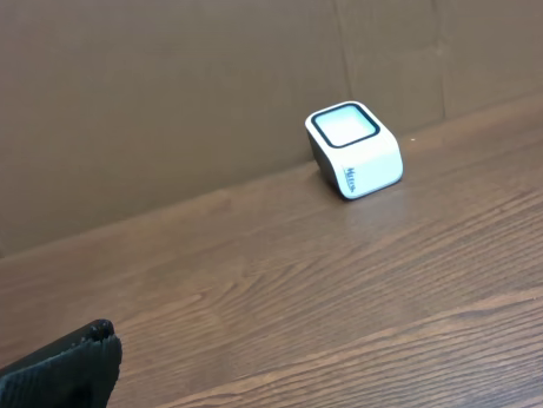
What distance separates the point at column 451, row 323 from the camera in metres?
I'd say 0.281 meters.
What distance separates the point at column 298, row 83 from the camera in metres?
I'd say 0.587 meters.
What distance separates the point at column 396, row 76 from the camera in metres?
I'd say 0.584 meters.
